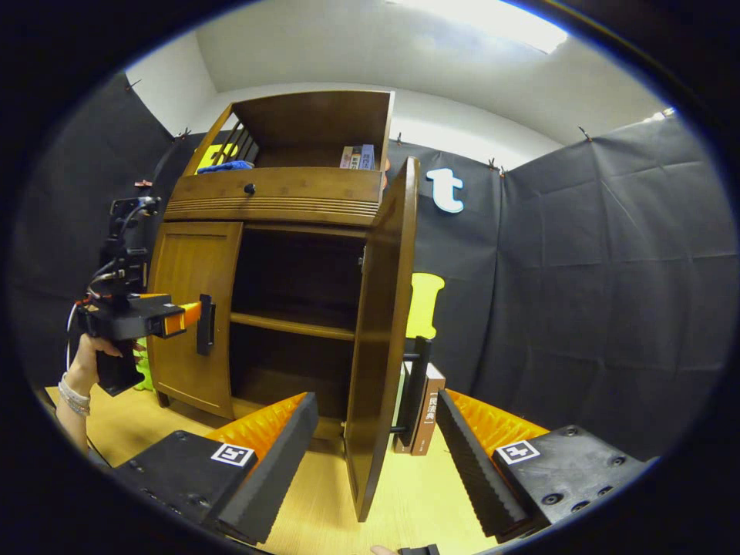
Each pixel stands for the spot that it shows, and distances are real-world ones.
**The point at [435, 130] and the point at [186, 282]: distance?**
1907 mm

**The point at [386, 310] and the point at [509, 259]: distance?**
1062 mm

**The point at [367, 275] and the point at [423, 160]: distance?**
1092 mm

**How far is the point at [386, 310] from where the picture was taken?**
208 mm

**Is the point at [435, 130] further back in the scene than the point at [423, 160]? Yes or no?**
yes

